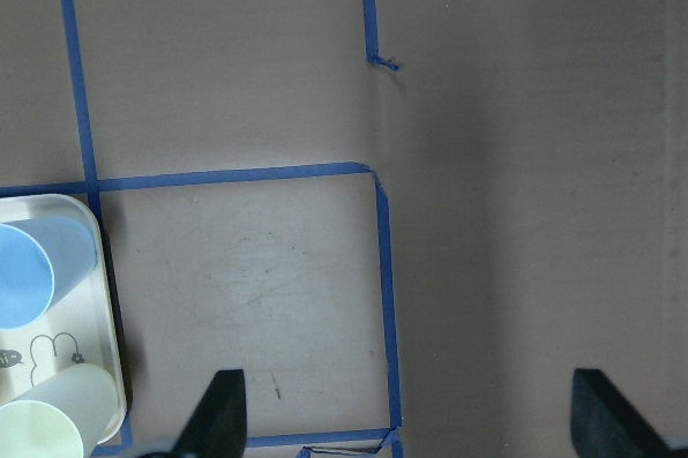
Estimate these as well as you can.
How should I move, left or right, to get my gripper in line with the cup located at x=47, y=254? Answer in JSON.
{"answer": "left"}
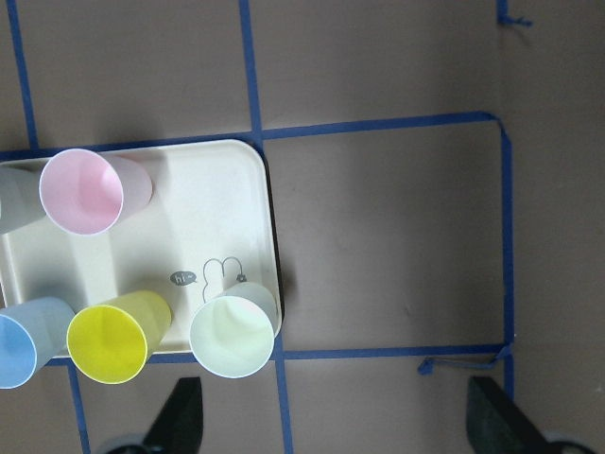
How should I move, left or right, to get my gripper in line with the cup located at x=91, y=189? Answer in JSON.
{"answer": "left"}
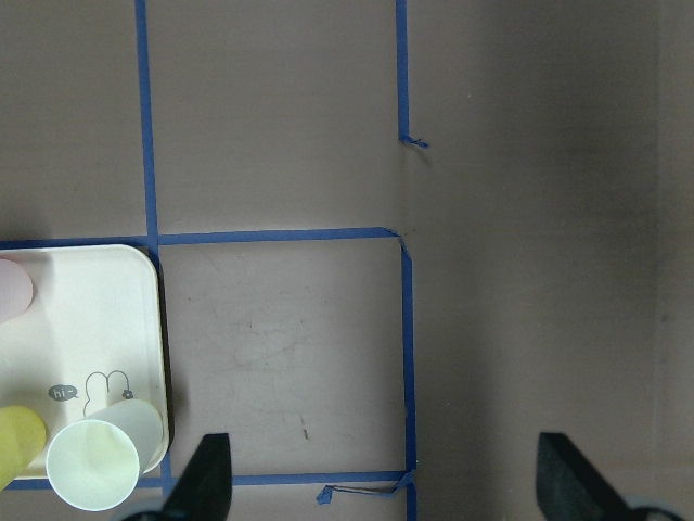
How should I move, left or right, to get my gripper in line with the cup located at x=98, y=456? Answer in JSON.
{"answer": "left"}
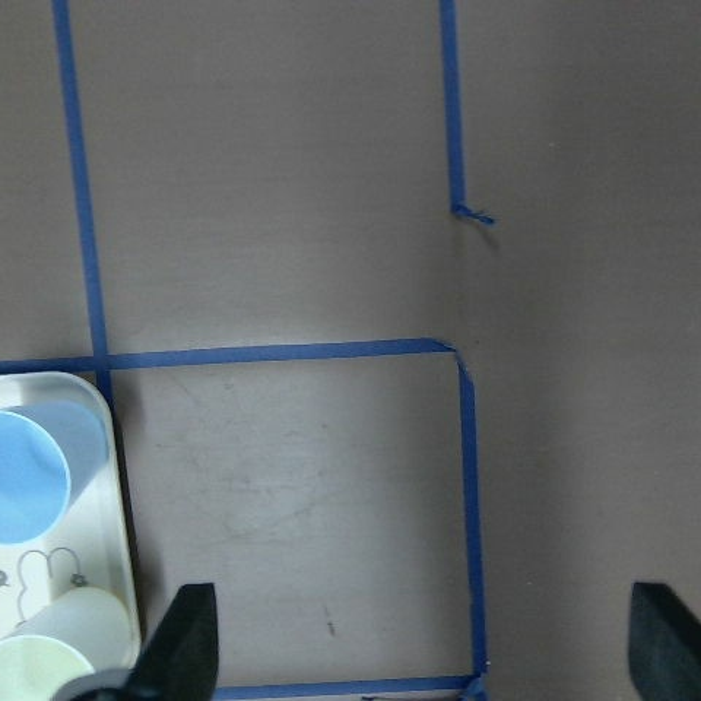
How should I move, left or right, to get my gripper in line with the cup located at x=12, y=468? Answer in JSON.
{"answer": "left"}
